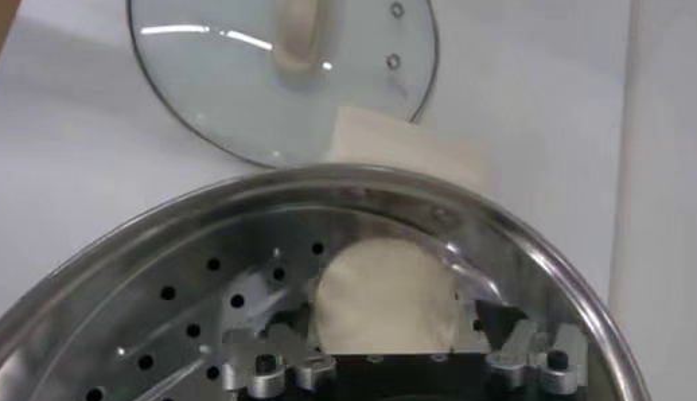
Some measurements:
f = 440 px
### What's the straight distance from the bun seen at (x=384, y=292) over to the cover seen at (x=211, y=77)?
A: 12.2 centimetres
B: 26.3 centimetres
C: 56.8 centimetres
B

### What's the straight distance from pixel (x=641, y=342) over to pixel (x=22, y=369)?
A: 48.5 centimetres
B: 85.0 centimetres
A

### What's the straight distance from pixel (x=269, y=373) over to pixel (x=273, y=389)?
0.6 centimetres.

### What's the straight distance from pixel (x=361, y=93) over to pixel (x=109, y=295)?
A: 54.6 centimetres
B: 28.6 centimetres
B

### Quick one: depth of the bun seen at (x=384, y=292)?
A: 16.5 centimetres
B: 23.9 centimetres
B

